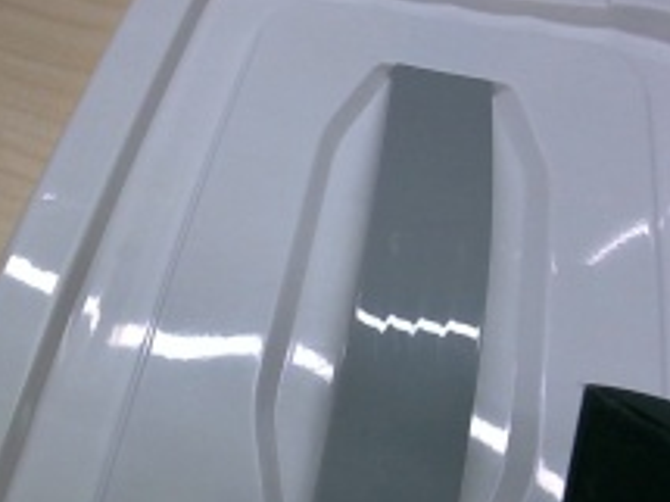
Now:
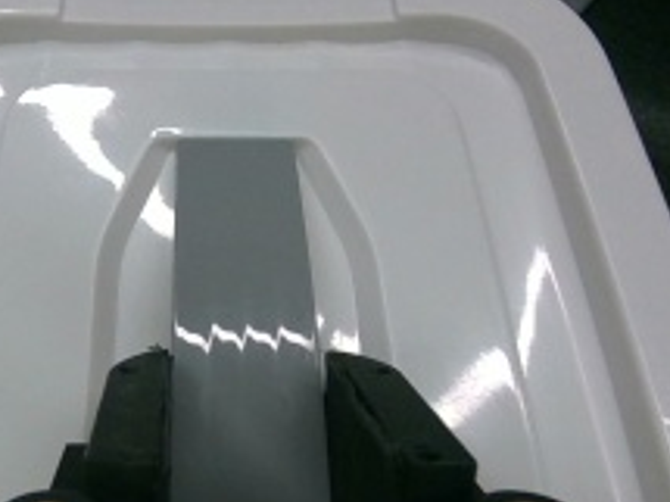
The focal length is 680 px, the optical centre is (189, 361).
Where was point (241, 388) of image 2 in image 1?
moved
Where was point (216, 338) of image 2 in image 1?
moved
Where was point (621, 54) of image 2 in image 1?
out of view
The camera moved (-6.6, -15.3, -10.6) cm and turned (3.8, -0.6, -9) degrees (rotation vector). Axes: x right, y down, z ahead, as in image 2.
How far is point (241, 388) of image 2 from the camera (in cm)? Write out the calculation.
Match in image 1: it moved, so can't triangulate
Depth ≈ 9.5 cm
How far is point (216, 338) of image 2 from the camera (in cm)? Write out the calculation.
Match in image 1: it moved, so can't triangulate
Depth ≈ 9.8 cm
